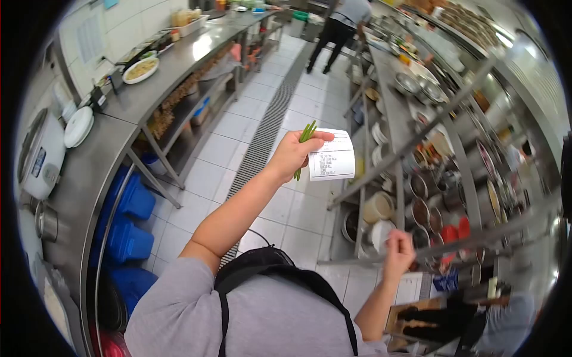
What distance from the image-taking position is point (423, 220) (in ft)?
1.902

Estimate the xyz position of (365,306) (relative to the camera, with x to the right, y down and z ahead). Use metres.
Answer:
(0.164, 0.305, 0.326)

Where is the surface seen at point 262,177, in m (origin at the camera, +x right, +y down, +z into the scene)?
(-0.052, 0.002, 0.287)

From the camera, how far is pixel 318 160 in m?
0.309

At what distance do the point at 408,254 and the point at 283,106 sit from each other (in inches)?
78.28

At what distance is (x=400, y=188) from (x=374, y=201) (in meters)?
0.220

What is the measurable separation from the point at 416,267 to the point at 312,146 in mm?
1059

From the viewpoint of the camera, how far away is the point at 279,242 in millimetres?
1339

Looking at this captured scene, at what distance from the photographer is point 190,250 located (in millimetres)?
265

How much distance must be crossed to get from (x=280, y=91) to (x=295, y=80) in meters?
0.376

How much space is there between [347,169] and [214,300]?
281 millimetres

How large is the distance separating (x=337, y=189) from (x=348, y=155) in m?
1.368

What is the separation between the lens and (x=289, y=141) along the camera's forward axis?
29.2 centimetres

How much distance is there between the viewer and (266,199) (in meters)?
0.305

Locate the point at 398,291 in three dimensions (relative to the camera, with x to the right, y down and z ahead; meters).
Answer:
(1.056, 1.174, 1.376)

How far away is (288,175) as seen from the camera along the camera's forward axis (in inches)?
11.71

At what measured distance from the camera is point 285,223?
4.559 ft

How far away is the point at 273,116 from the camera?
1890 mm
